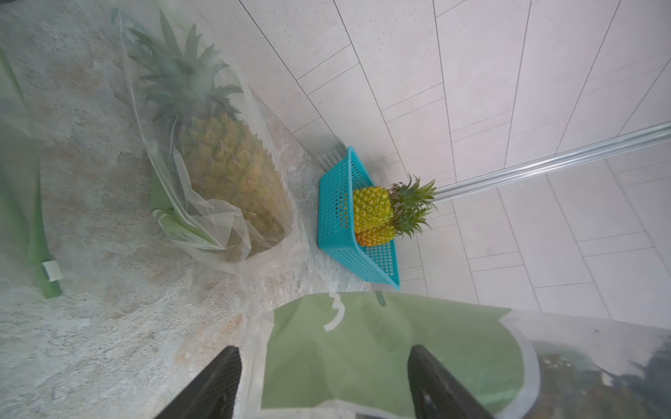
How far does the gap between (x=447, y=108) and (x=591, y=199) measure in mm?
473

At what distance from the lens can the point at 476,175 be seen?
0.71 m

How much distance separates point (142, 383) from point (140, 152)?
0.21 metres

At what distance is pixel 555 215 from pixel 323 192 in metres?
0.64

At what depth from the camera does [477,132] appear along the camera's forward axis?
576mm

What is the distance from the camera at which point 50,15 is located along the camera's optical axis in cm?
20.6

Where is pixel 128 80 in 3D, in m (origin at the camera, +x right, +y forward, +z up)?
(-0.191, 0.227, 0.127)

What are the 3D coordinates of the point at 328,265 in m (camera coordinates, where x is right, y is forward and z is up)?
(0.006, 0.542, -0.099)

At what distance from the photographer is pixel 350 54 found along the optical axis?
0.43 metres

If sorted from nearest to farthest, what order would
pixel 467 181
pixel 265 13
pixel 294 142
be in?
pixel 265 13
pixel 294 142
pixel 467 181

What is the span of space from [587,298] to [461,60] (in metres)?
0.60

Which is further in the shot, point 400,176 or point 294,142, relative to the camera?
point 400,176

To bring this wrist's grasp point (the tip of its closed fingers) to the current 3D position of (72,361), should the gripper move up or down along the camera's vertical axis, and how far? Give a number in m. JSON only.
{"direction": "down", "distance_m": 0.048}

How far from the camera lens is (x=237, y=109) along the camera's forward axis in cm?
26.5

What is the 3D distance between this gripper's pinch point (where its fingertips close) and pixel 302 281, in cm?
35.3

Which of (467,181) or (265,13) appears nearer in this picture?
(265,13)

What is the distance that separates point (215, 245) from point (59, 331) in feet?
0.39

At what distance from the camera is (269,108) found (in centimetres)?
50.5

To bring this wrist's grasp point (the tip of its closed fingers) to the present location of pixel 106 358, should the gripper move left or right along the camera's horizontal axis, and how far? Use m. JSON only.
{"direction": "left", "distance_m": 0.178}

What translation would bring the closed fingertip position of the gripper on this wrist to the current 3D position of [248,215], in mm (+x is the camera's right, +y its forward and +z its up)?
(-74, 127, 54)

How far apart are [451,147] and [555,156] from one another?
0.989ft

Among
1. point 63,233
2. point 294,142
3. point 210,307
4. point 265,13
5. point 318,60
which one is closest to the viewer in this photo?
point 63,233

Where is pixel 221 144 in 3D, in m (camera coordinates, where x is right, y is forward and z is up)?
(-0.103, 0.231, 0.070)

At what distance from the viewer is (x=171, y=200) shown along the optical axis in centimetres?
19.1

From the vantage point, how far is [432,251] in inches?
29.84

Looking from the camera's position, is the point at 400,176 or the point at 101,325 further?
the point at 400,176

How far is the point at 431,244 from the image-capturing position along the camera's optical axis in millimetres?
764
